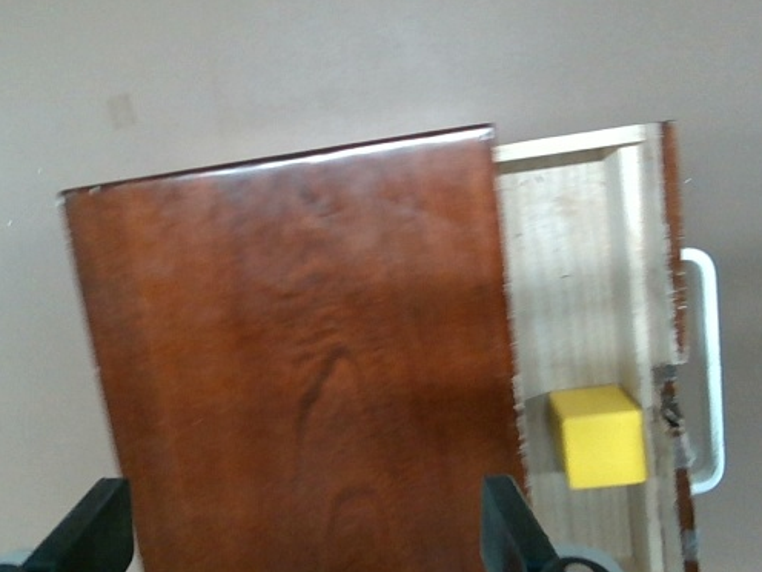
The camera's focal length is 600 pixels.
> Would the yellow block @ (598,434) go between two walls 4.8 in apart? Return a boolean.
true
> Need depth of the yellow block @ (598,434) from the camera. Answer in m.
0.374 m
